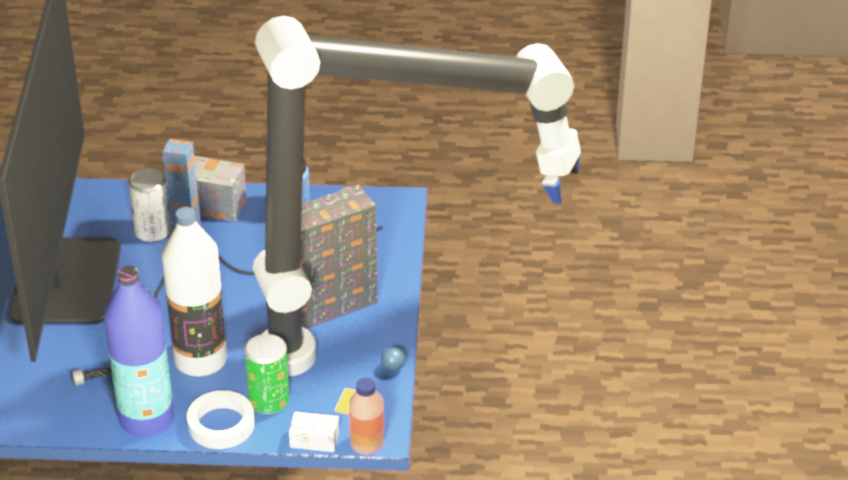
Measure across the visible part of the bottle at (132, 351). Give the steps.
Real size ≈ 8.5 cm
Opposite edges: (109, 354), (165, 347)
Apparent size = √((165 - 109)² + (354 - 347)²) = 56 px
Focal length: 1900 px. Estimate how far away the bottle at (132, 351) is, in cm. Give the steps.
Depth = focal length × real size / apparent size = 1900 × 8.5 / 56 = 288.4 cm
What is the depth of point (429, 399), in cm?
404.3
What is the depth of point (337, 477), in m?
3.871
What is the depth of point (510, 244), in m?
4.433
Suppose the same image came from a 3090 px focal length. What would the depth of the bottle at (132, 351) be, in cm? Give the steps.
Depth = focal length × real size / apparent size = 3090 × 8.5 / 56 = 469.0 cm
